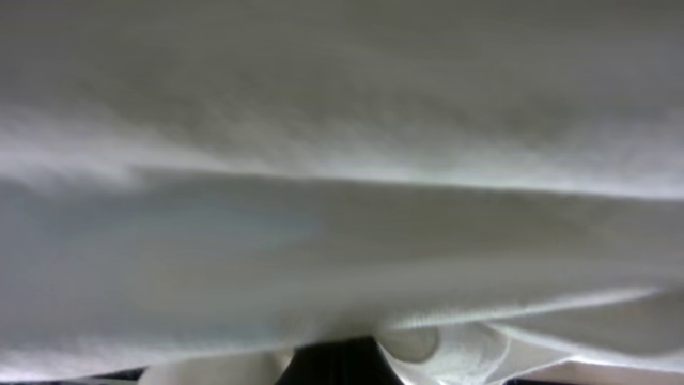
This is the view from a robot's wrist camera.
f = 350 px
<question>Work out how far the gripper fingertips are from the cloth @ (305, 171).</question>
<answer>Distance from the claw tips to the cloth @ (305, 171) is estimated at 0.048 m.</answer>
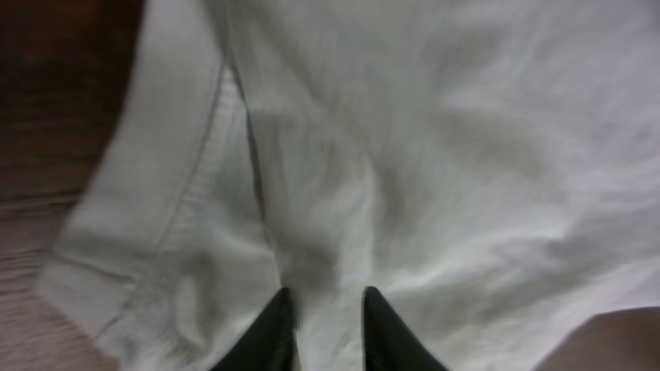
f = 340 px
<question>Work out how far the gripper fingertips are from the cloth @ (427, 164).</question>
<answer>Distance from the claw tips to the cloth @ (427, 164) is estimated at 0.052 m.</answer>
